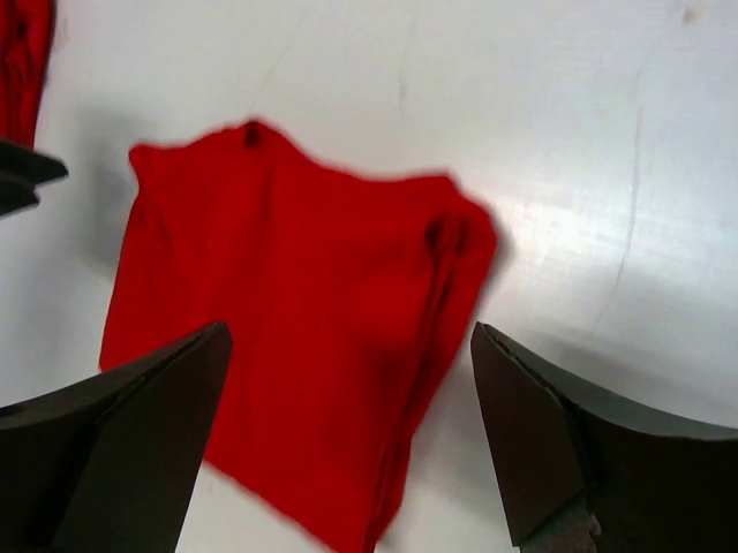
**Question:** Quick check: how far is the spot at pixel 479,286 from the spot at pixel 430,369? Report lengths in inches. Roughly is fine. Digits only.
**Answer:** 2

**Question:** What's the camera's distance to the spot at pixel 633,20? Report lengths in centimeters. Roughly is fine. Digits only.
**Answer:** 20

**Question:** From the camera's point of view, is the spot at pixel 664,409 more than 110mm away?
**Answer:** yes

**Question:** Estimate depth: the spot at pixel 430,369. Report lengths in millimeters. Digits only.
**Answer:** 226

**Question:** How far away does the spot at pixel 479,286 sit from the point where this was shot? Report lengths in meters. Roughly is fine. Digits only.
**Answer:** 0.22

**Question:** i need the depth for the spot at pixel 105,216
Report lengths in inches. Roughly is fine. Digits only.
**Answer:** 15

